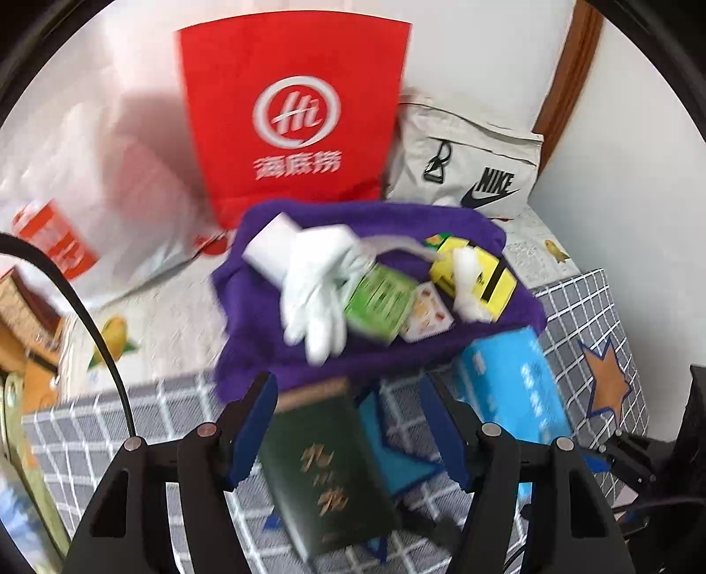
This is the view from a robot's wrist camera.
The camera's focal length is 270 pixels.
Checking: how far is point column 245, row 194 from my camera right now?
294 millimetres.
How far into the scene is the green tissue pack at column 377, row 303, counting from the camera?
262 millimetres.
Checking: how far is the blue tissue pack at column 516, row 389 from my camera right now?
202 millimetres.
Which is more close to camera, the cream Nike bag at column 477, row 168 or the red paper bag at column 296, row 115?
The red paper bag.
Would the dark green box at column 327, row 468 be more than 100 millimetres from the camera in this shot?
Yes.
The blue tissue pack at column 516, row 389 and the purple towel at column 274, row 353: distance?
222 millimetres.
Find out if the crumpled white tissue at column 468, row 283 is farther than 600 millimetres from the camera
No.
